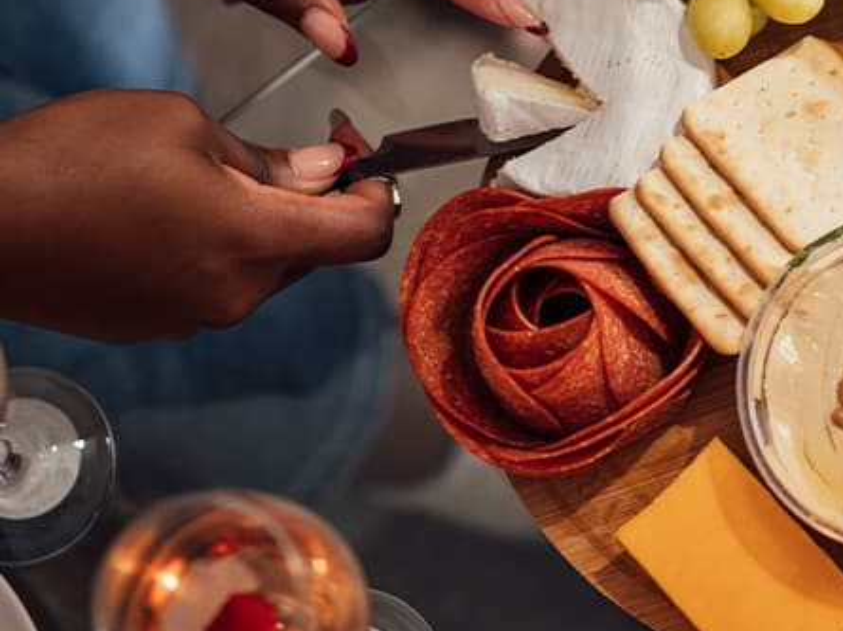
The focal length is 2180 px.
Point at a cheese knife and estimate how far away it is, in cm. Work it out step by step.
Location: (432, 150)
Edge pixels: (328, 188), (565, 129)
Size in pixels = √((565 - 328)² + (188 - 129)²) = 244 px
Real size ≈ 9.2 cm
Distance from the camera = focal length × real size / size in pixels = 2180 × 9.2 / 244 = 82.2 cm
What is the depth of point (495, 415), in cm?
77.7
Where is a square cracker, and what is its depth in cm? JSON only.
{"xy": [806, 143], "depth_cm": 77.2}
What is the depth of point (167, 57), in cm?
93.1
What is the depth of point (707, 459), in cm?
75.6
